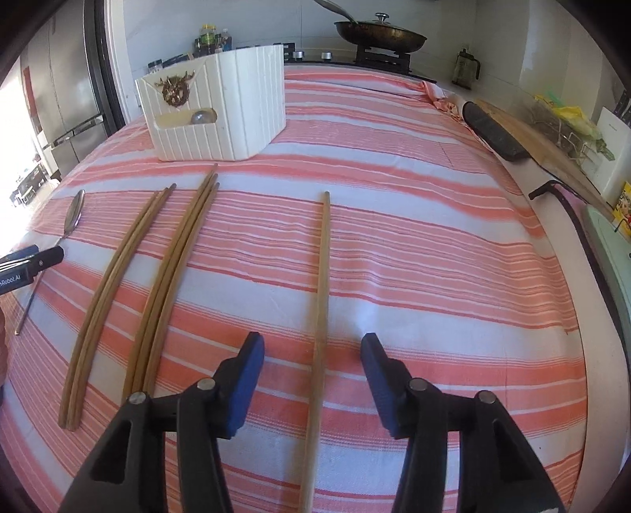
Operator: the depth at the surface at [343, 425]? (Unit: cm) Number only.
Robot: 10.0
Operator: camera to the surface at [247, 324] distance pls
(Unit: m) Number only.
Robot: 0.131
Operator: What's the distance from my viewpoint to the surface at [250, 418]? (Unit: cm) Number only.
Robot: 10.1
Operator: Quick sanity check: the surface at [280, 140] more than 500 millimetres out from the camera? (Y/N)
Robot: N
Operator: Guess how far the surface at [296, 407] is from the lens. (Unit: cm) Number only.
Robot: 10.5
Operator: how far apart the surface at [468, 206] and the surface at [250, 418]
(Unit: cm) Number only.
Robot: 24.4
